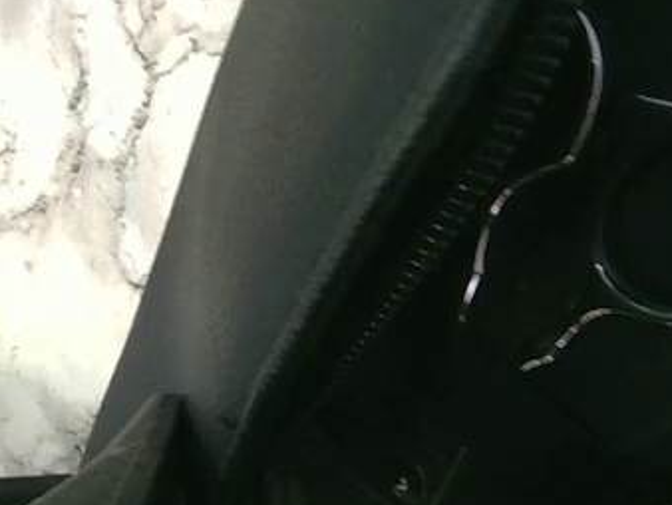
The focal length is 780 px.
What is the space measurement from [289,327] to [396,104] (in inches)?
1.30

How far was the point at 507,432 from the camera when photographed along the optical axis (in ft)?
0.416

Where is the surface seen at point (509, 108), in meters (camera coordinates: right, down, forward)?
(0.021, -0.018, 0.100)

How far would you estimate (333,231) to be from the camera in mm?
107

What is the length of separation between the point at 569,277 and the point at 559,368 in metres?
0.014

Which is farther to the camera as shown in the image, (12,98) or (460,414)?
(12,98)

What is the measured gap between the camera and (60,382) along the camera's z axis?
0.872 feet

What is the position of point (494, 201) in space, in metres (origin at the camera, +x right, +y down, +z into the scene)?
(0.024, -0.007, 0.123)

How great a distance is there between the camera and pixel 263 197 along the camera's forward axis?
12.4 cm

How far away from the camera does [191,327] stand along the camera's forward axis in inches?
5.45

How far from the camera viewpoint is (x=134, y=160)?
20.9 centimetres

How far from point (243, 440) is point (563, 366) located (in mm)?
49

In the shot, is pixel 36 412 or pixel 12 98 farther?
pixel 36 412

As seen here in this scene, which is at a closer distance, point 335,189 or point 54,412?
point 335,189

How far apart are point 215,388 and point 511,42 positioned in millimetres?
68

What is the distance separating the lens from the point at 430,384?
0.436 feet

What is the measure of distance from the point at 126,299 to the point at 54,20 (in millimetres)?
85

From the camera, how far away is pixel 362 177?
0.104 metres

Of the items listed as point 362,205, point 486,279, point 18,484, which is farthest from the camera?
point 18,484

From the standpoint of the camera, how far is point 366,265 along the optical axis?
0.104 meters

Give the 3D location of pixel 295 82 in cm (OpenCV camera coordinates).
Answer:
(-0.6, -2.6, 12.2)

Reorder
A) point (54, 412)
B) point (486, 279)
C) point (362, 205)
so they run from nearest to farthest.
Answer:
point (362, 205), point (486, 279), point (54, 412)

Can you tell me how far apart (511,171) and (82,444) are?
198mm
